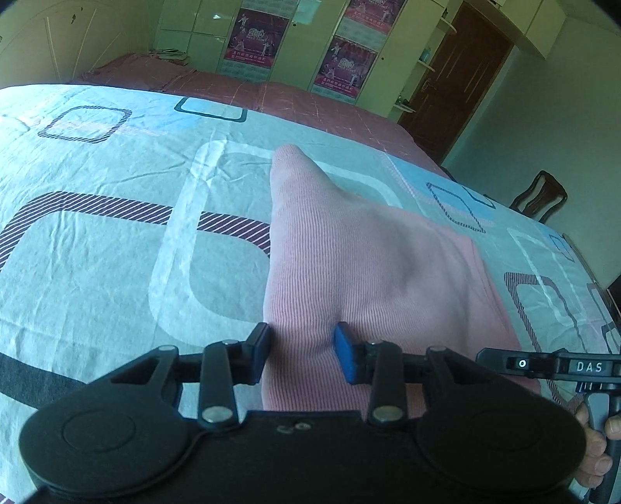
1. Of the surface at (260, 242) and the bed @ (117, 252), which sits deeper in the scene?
the surface at (260, 242)
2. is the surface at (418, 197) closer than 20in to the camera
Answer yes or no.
yes
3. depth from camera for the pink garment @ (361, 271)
6.8in
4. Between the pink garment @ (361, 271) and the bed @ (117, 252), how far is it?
6.5in
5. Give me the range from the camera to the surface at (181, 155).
10.5in
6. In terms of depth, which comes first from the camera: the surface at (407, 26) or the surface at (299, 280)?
the surface at (299, 280)
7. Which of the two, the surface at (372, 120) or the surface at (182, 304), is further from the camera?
the surface at (372, 120)
